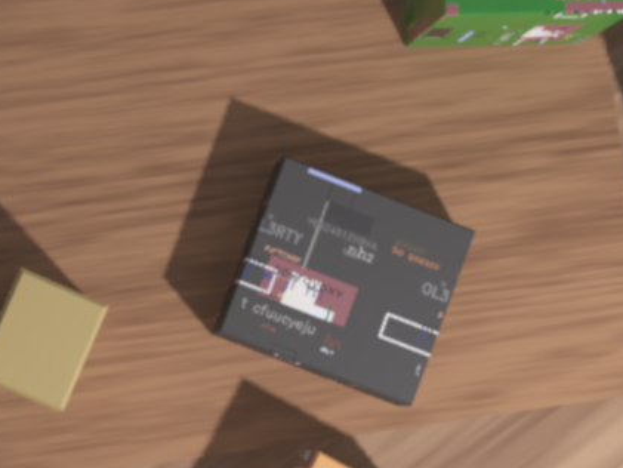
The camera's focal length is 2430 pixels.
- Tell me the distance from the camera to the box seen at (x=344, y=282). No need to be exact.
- 36 in.
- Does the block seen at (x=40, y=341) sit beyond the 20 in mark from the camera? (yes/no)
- Yes.
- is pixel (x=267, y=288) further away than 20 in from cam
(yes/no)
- Yes.
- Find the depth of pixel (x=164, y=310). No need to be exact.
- 36 in.
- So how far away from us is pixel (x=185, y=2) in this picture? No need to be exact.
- 37 in.
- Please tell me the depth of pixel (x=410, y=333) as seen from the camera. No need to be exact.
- 36 in.
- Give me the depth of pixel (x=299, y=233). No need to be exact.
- 35 in.
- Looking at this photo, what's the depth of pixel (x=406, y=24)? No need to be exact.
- 37 in.
